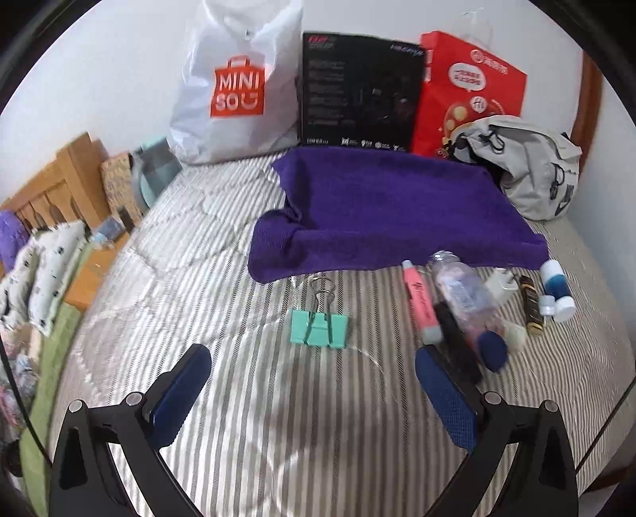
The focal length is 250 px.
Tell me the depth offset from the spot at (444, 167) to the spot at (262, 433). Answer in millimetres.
-204 mm
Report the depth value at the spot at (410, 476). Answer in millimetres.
115 mm
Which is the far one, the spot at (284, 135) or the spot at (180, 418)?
the spot at (284, 135)
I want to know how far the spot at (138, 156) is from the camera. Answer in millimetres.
349 mm
